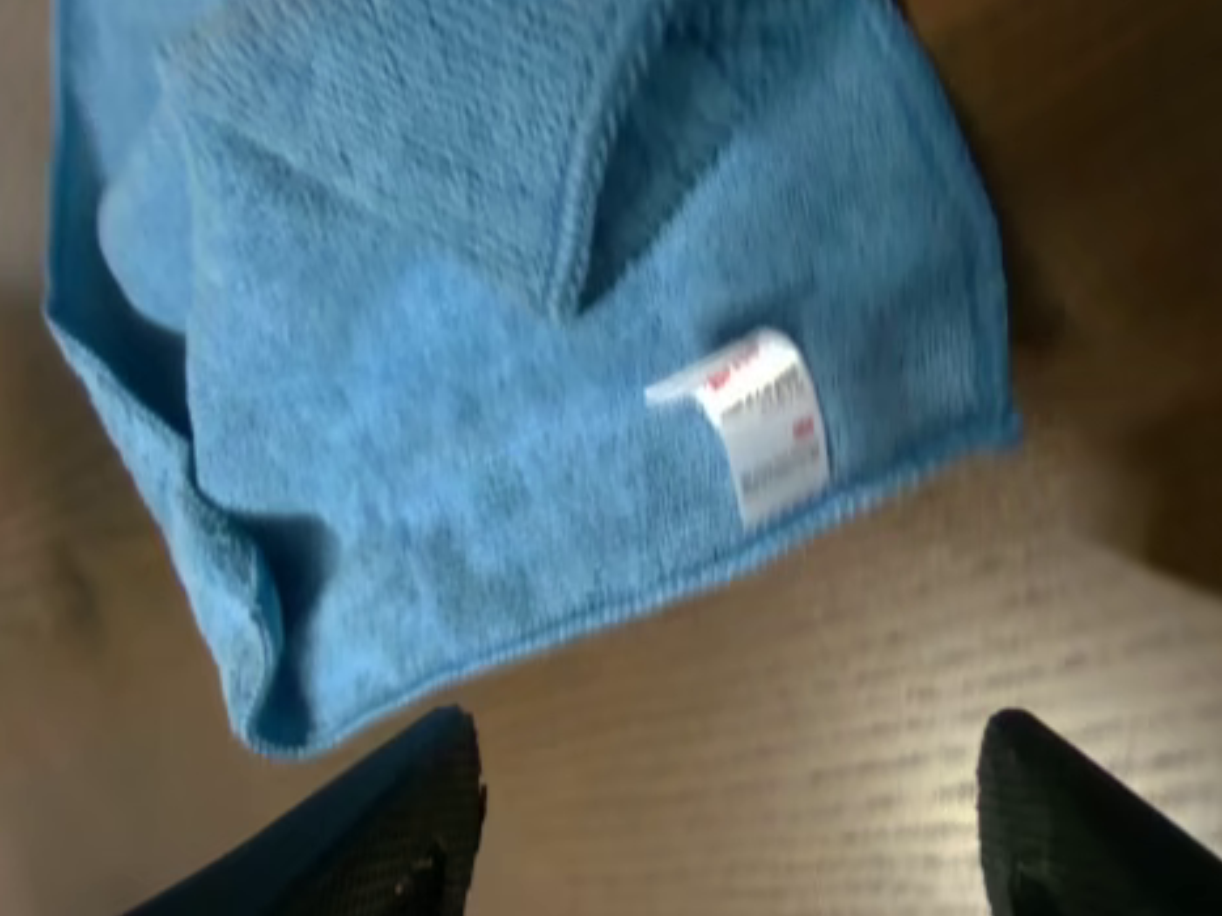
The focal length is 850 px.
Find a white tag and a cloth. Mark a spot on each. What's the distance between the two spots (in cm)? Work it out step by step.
White tag: pixel (749, 388), depth ≈ 13.7 cm
Cloth: pixel (430, 208), depth ≈ 10.0 cm
Offset across the image ≈ 4.3 cm
Depth offset = 13.7 - 10.0 = 3.7 cm
Distance = √(offset across the image² + depth offset²) = √(4.3² + 3.7²) = 5.7 cm
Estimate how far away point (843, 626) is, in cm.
14.1
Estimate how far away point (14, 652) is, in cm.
40.1
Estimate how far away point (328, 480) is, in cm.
20.5
